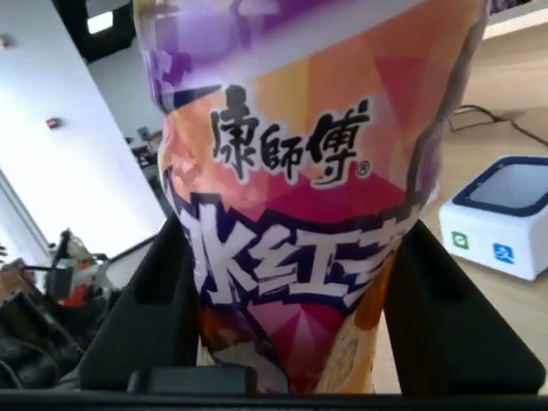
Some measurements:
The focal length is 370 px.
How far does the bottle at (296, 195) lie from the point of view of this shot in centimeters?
6.4 centimeters.
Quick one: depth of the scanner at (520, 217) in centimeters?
32.2 centimeters.
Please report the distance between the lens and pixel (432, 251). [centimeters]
9.3 centimeters.
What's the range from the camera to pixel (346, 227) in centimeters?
6.9 centimeters.
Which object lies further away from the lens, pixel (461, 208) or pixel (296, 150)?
Pixel (461, 208).
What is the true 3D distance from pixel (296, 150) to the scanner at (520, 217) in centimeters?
33.5 centimeters.
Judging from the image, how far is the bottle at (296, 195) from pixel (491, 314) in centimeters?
4.9 centimeters.
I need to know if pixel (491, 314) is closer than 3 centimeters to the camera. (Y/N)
N.
